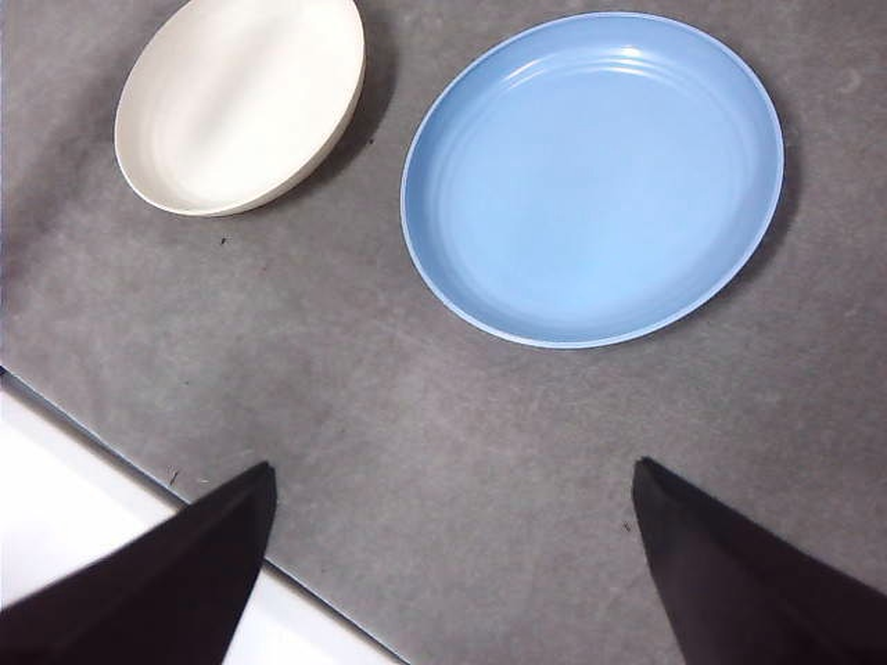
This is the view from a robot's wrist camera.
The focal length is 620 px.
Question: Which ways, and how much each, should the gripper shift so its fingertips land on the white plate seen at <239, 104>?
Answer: left: 15.7 centimetres, then up: 6.0 centimetres, then forward: 38.2 centimetres

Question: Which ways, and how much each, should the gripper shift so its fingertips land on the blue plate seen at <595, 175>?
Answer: right: 7.9 centimetres, then up: 2.6 centimetres, then forward: 25.7 centimetres

